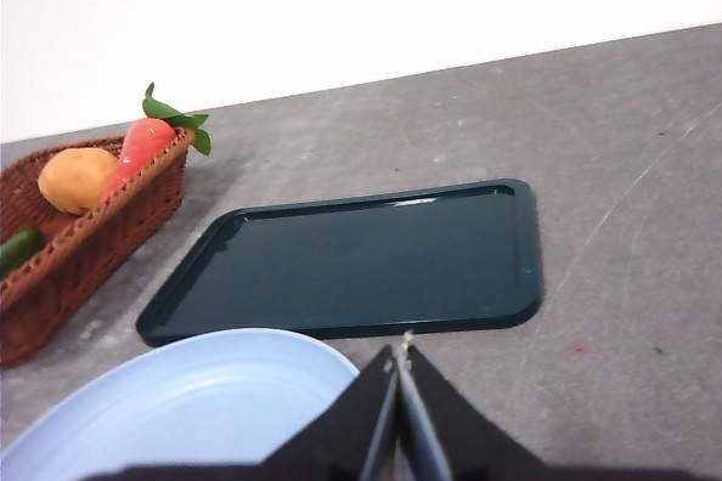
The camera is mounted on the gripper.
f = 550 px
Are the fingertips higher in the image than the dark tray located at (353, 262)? no
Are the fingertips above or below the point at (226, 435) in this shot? above
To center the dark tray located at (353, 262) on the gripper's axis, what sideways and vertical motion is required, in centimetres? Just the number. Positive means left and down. 3.2, 7.3
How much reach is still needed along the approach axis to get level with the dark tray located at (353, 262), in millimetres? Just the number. 251
